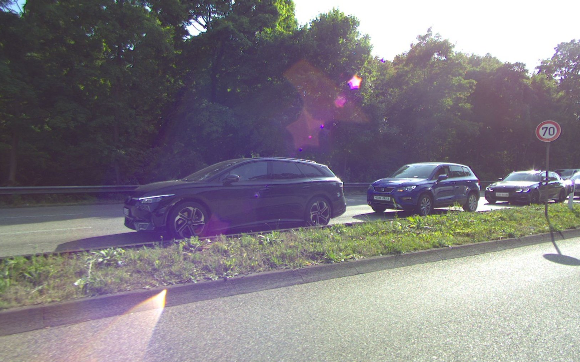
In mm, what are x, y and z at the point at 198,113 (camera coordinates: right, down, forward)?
(-5608, -3977, 21190)

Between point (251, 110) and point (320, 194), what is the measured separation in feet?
53.0

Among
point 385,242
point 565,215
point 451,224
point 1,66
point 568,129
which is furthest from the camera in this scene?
point 568,129

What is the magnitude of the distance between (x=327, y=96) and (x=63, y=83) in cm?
1500

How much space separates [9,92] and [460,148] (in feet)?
151

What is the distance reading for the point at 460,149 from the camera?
43.9 meters

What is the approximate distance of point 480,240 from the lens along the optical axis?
24.5 feet

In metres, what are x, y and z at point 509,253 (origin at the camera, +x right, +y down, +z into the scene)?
(4.18, 1.33, 6.95)

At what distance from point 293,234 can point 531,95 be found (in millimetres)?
43950

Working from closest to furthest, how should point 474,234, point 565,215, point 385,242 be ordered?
point 385,242, point 474,234, point 565,215

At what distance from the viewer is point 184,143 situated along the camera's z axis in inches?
957

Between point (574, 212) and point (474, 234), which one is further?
point (574, 212)

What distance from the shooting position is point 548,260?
6.46 metres

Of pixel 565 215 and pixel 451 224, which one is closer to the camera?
pixel 451 224

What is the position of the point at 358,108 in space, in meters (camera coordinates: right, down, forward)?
(4.78, -4.93, 24.83)

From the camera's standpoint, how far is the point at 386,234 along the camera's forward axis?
22.7ft

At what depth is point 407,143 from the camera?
35883 millimetres

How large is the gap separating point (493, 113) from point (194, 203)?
43710mm

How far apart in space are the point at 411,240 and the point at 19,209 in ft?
40.8

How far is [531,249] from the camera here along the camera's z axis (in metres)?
7.24

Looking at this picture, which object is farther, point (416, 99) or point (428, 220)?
point (416, 99)

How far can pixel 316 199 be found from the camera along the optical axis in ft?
25.7

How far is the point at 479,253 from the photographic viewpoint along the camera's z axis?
22.3 ft
